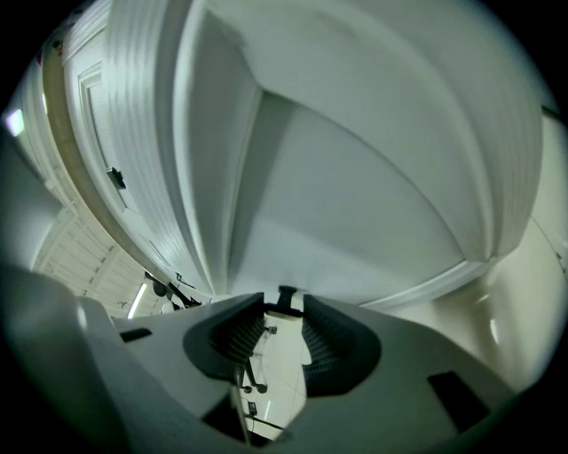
Between point x=283, y=338 and point x=185, y=283, the one closer to the camera is point x=185, y=283.
Point x=280, y=341 sits 66 centimetres from the camera.
Taking depth into account, point x=280, y=341 and point x=185, y=283 are 65 centimetres apart.
